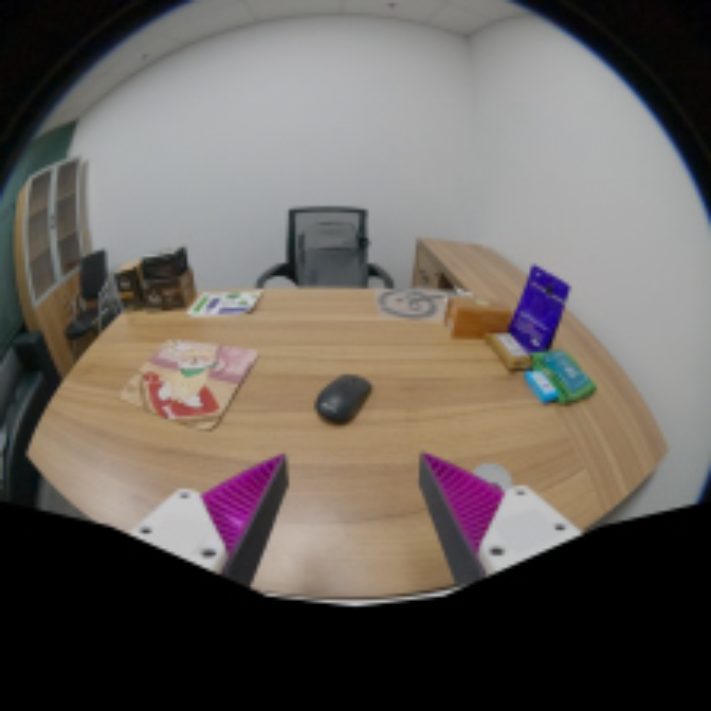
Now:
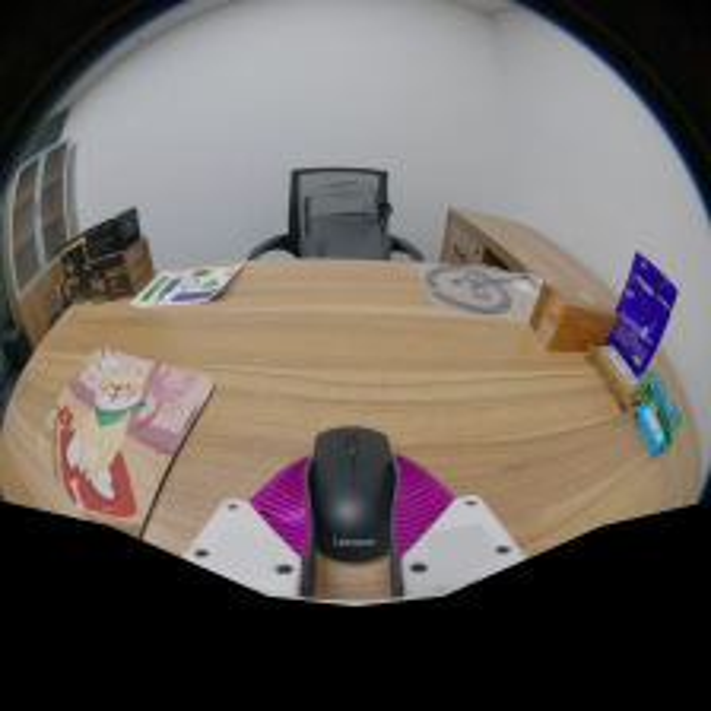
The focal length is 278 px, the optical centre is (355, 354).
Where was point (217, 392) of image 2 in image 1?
[260, 356]
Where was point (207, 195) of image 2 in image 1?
[215, 225]
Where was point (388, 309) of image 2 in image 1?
[351, 318]
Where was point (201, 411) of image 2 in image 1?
[253, 364]
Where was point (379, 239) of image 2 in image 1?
[358, 268]
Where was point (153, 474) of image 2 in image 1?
[228, 392]
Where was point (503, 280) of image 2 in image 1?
[435, 297]
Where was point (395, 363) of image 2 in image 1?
[351, 343]
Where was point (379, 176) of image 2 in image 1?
[360, 214]
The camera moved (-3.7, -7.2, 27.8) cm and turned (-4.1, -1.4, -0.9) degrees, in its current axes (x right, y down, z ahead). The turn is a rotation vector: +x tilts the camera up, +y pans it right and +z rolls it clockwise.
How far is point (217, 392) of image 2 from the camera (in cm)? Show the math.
Same point in image 1: (260, 356)
Lens distortion: too large to triangulate
Depth by eye ≈ 24.9 cm
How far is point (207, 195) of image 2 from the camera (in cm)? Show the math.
Same point in image 1: (215, 225)
Lens distortion: too large to triangulate
Depth by eye ≈ 128.6 cm
